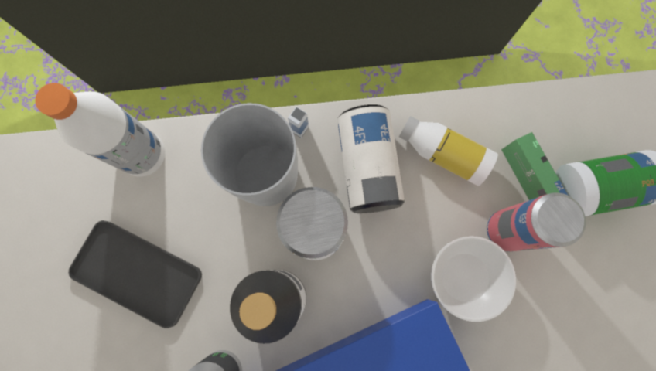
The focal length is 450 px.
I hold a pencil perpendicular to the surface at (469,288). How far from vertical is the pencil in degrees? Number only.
0

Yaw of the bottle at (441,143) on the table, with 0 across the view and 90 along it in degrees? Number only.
29

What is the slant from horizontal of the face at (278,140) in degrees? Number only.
86

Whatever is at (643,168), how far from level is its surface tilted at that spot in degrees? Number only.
16

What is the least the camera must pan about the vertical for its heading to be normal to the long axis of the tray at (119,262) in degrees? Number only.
26

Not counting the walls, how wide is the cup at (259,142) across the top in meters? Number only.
0.09

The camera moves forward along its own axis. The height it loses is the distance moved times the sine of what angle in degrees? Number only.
80

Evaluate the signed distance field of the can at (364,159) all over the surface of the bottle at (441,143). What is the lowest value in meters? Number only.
0.01

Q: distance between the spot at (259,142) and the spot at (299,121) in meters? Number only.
0.07

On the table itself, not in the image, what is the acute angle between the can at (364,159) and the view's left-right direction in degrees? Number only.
83

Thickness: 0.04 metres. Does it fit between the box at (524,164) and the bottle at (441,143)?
no

